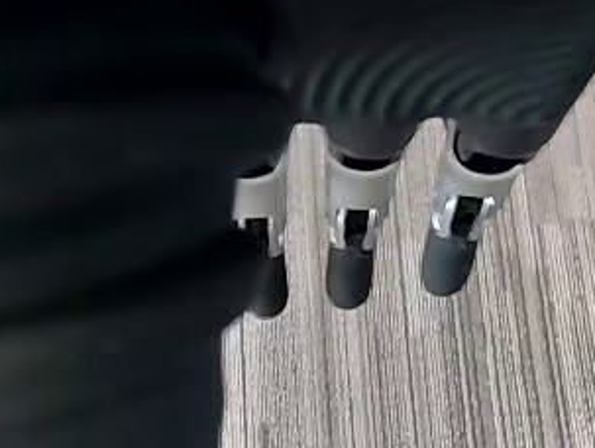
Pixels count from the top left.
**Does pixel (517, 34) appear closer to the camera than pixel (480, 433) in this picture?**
yes

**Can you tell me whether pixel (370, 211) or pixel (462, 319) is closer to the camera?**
pixel (370, 211)

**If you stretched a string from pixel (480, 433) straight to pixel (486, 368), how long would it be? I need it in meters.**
approximately 0.067 m

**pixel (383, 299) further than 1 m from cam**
no

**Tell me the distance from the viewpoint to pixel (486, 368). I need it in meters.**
approximately 0.589 m

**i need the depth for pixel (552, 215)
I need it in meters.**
approximately 0.628 m

